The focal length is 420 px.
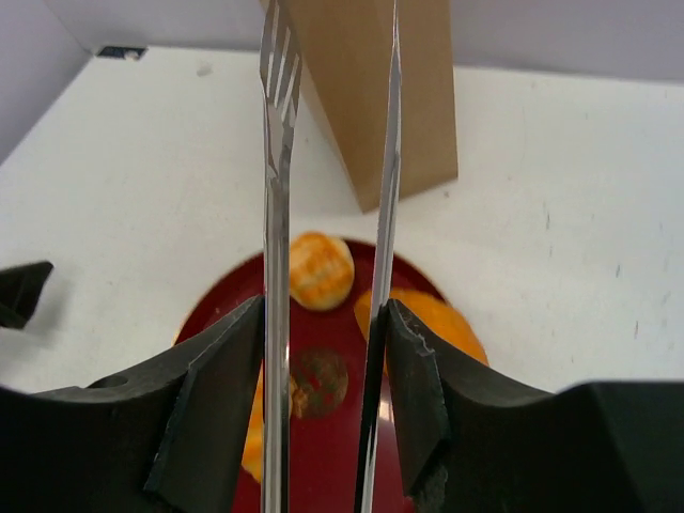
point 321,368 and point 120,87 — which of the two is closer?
point 321,368

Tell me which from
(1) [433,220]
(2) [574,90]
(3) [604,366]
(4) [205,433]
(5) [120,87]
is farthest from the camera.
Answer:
(5) [120,87]

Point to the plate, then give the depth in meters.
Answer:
[322,428], 0.387 meters

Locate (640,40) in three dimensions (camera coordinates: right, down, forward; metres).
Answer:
(0.346, -0.259, 0.481)

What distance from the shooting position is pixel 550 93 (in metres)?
0.531

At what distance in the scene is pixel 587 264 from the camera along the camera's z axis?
416mm

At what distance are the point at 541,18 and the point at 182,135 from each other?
1.673 feet

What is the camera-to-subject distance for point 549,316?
1.308ft

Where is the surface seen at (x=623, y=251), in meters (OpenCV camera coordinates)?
(0.282, -0.011, 0.415)

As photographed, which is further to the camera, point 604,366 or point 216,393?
point 604,366

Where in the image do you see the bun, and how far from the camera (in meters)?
[322,269], 0.409 meters

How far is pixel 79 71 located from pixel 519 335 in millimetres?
928

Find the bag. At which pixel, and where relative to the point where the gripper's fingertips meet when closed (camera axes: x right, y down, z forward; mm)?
(374, 86), offset (33, -164, 198)

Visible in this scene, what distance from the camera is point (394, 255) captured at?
431 millimetres

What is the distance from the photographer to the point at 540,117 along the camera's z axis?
0.515 metres

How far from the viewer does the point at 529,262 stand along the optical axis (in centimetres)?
42.9

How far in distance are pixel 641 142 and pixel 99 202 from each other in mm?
702

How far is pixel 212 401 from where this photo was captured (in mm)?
90

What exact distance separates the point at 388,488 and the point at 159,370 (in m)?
0.327

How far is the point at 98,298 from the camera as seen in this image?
1.682ft
